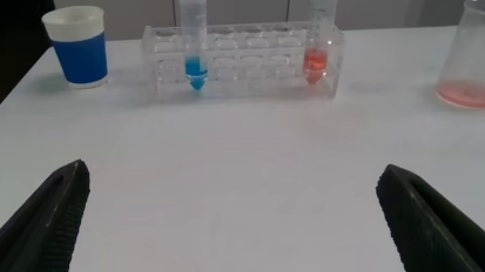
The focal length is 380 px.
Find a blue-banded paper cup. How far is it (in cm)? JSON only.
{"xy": [75, 26], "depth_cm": 46.5}
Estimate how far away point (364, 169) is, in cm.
36.1
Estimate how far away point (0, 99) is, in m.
2.22
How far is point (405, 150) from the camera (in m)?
0.38
